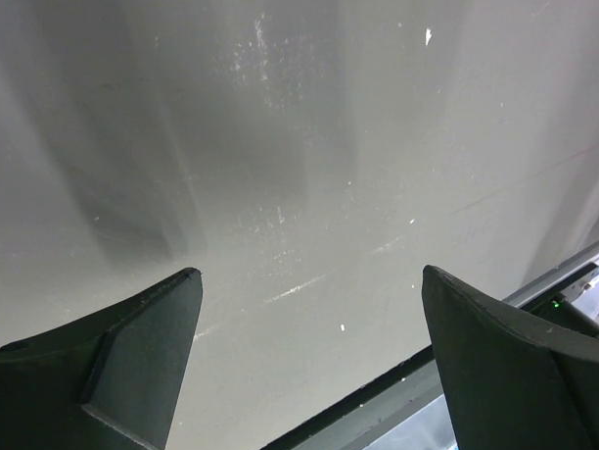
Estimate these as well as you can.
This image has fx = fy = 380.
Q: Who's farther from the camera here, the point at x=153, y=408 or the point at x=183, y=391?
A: The point at x=183, y=391
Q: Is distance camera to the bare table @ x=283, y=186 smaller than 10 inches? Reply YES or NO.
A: YES
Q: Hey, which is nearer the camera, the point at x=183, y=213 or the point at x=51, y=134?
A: The point at x=51, y=134
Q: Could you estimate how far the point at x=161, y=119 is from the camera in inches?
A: 4.8 inches
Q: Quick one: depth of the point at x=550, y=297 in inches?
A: 18.5 inches
